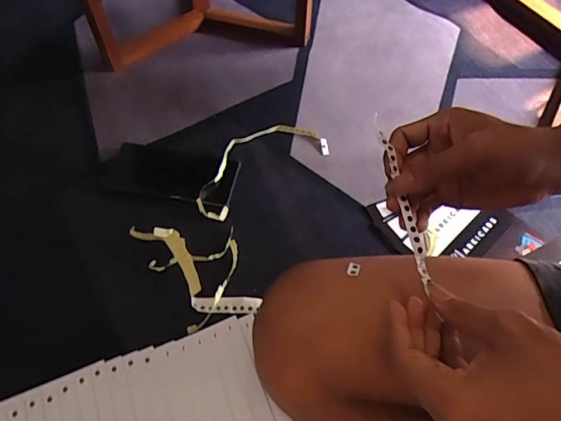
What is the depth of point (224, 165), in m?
0.58
